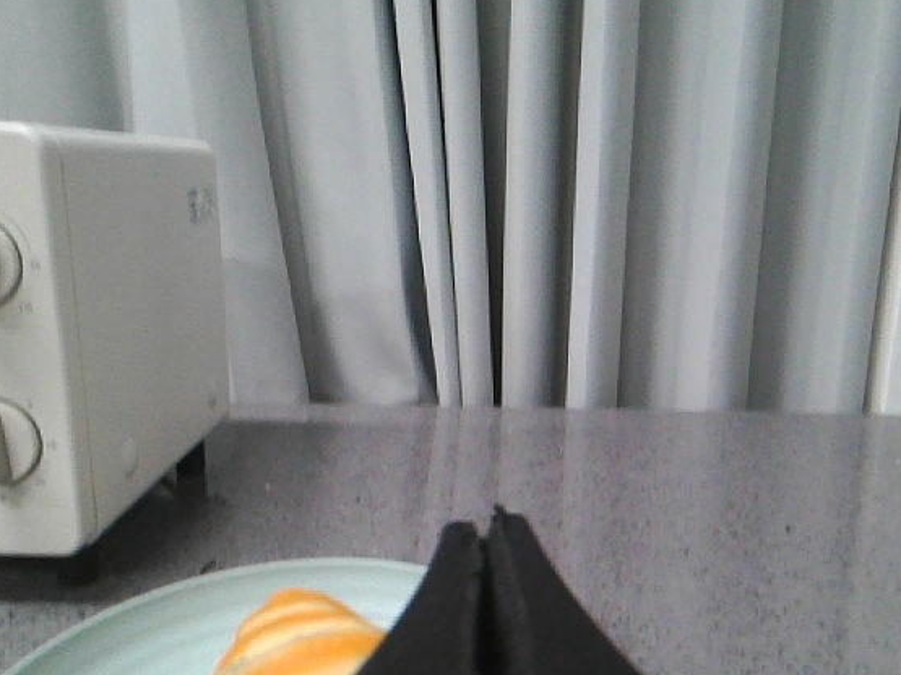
the bread at x=302, y=646 alignment move from the gripper's centerline ... left: 0.058 metres / down: 0.099 metres
the bread at x=302, y=646 along-axis offset from the gripper tips ... 0.103 metres
